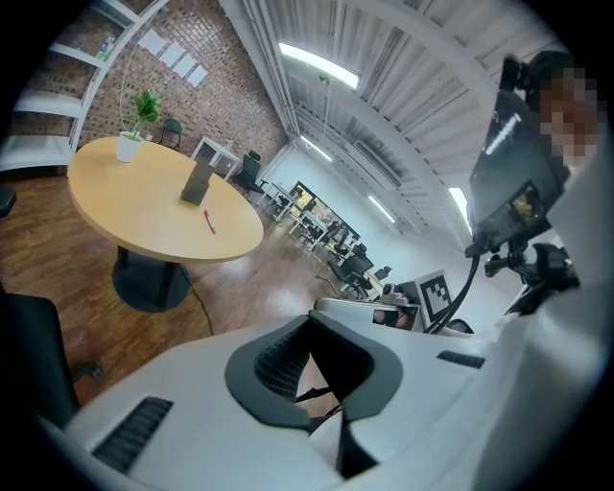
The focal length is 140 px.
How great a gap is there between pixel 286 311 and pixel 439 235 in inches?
167.30

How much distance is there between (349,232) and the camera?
4.774 metres

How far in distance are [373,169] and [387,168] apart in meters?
0.305

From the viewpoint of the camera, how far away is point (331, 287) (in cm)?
292.5

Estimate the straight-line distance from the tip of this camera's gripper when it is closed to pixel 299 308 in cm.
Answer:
171.4

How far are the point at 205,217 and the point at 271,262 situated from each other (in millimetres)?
1644

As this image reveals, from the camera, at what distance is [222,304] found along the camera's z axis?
0.985 metres

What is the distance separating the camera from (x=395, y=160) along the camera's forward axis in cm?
247.8

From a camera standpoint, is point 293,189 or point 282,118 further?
point 293,189

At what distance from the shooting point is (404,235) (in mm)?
4292

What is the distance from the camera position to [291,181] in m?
4.667

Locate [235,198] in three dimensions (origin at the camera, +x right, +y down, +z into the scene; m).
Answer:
(-0.471, -0.295, 0.864)

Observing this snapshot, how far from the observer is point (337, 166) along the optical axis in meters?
4.325

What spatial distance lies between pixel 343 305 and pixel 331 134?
384.9cm

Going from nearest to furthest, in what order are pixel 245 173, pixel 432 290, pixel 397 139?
pixel 432 290 < pixel 397 139 < pixel 245 173

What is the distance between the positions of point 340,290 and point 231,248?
2.930 meters

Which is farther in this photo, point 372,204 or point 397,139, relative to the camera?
point 372,204

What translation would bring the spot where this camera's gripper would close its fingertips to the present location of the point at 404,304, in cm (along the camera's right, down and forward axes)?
(11.7, 2.5, 4.9)

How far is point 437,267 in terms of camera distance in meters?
2.803

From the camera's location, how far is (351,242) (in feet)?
15.770

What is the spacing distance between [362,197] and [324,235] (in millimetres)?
1888

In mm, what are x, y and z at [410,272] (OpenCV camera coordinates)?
(2854, 806, 3504)

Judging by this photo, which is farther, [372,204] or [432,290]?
[372,204]

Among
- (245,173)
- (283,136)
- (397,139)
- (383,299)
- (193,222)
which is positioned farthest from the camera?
(283,136)

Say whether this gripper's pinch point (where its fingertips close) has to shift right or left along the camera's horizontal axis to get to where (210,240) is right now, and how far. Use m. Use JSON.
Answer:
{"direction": "left", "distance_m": 0.321}

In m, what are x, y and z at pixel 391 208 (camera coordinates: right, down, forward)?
(2.770, -1.171, 4.301)

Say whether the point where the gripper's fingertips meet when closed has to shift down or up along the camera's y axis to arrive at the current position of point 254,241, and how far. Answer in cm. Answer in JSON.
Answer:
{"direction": "up", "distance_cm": 6.6}
